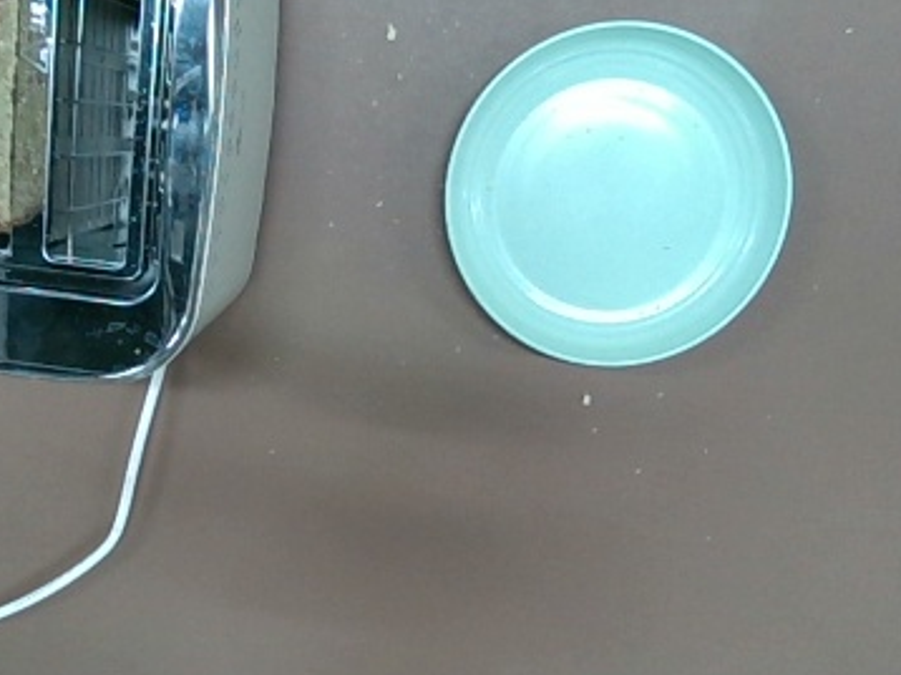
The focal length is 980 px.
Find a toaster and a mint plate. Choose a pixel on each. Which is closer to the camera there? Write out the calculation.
Toaster: at (240, 6), depth ≈ 44.0 cm
Mint plate: at (617, 190), depth ≈ 57.8 cm
Compare the depths: 44.0 < 57.8
Closer to the camera: toaster
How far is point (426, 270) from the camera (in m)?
0.602
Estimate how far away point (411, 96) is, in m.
0.580
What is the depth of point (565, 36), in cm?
54.4
